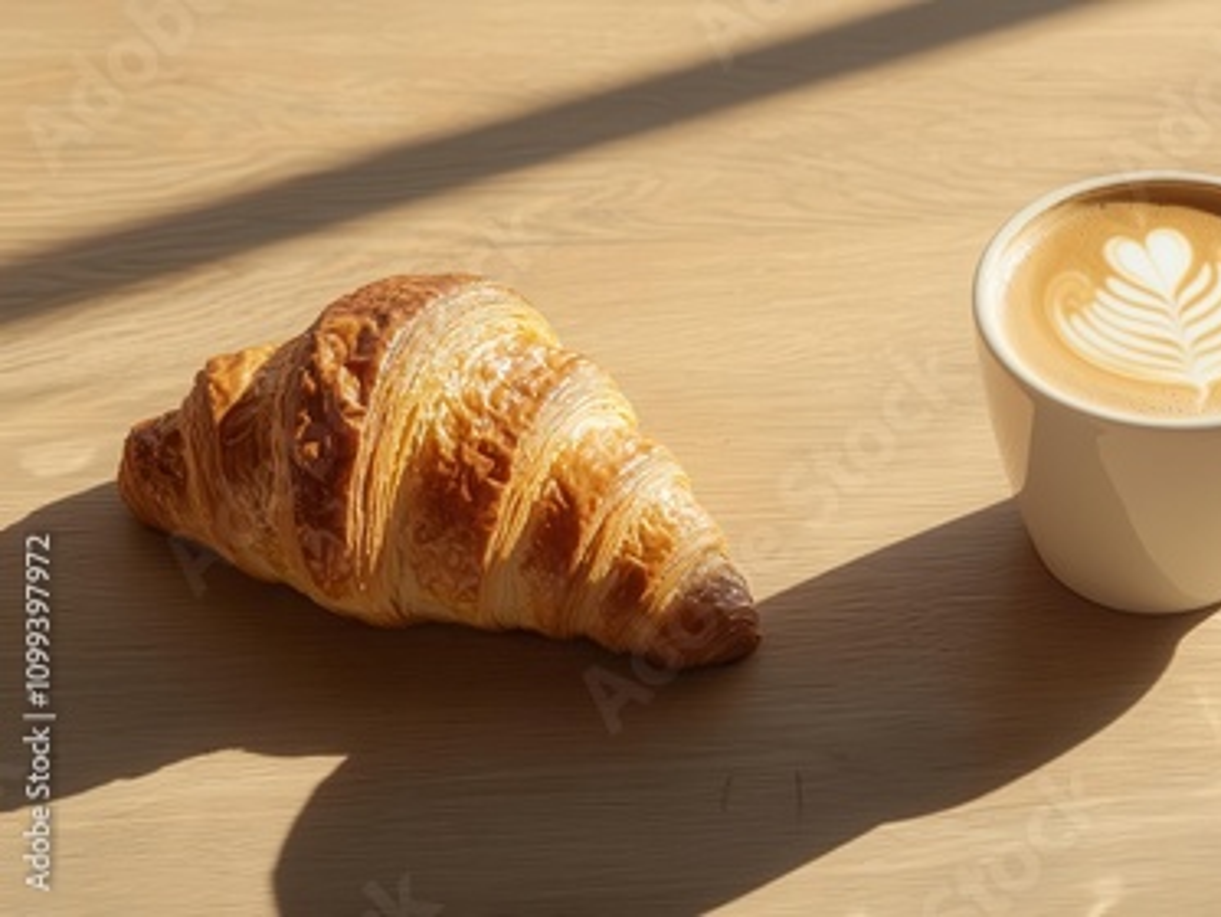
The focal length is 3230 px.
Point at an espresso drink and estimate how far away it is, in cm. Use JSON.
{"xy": [1170, 302], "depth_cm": 70.9}
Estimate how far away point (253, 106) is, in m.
0.860
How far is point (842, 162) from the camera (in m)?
0.841
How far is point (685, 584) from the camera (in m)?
0.720
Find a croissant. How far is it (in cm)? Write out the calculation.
Location: (446, 479)
Edge pixels: (145, 420), (741, 578)
Apparent span = √((741 - 145)² + (578 - 420)²) = 617 px
Real span ≈ 13.7 cm
Distance = focal length × real span / apparent span = 3230 × 13.7 / 617 = 71.7 cm
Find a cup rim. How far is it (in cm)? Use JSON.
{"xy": [1212, 420], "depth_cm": 67.1}
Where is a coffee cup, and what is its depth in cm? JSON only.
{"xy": [1183, 381], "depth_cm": 69.4}
